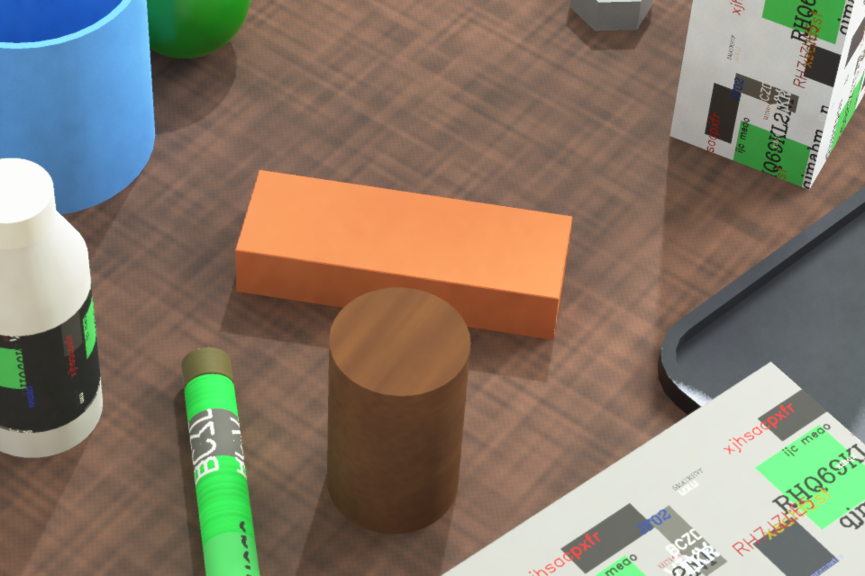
Along the camera's viewing axis, the cylinder seen at (396, 409) is 78.3 centimetres out.
Measured from the camera, the surface at (42, 269) is 79.0 centimetres away.
Between the block seen at (404, 248) and the surface at (232, 216), the distance is 8.2 centimetres.
In this image, the depth of the block seen at (404, 248) is roughly 89.6 centimetres.
From where the picture was taken, the surface at (813, 571) is about 75.4 centimetres away.
The camera is separated from the surface at (232, 216) by 93.7 centimetres.
Along the camera's viewing axis, the surface at (476, 53) is 100.6 centimetres out.
The difference in camera distance, the surface at (484, 163) minus the surface at (53, 306), is 16.6 centimetres.
